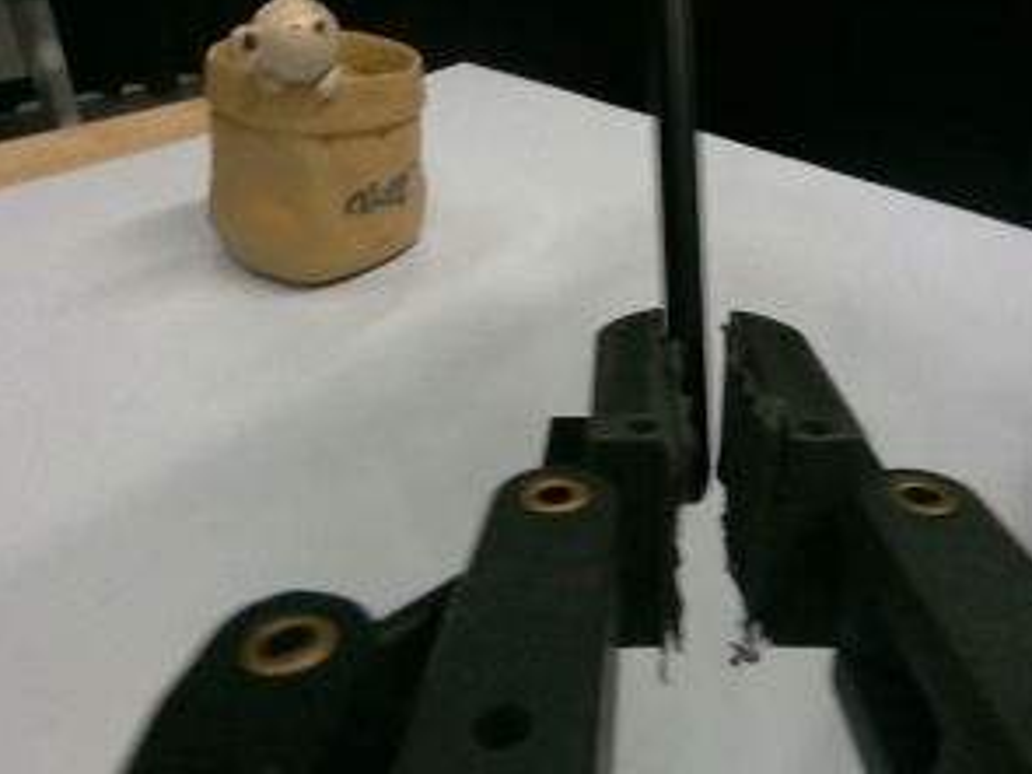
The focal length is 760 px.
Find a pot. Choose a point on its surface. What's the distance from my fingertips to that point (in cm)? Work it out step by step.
Where the fingertips would meet: at (687, 404), depth ~ 11.4 cm
Pot: at (316, 152), depth ~ 26.6 cm
Forward = object depth - fingertip depth = 26.6 - 11.4 = 15.2 cm
Right of the fingertips ~ -11.7 cm
Down from the fingertips ~ -7.8 cm
Total distance = sqrt(forward**2 + right**2 + down**2) = sqrt(15.2**2 + (-11.7)**2 + (-7.8)**2) = 20.7 cm
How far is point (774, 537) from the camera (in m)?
0.08
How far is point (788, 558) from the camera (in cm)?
8.3
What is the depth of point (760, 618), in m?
0.09
